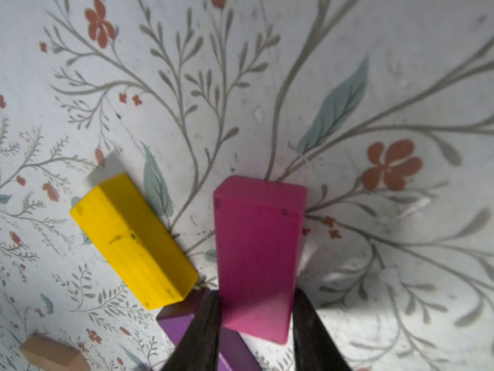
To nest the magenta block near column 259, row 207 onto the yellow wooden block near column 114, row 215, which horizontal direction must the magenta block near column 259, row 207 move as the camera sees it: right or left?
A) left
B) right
A) left
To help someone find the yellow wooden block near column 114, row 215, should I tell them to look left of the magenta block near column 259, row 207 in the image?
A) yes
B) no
A) yes
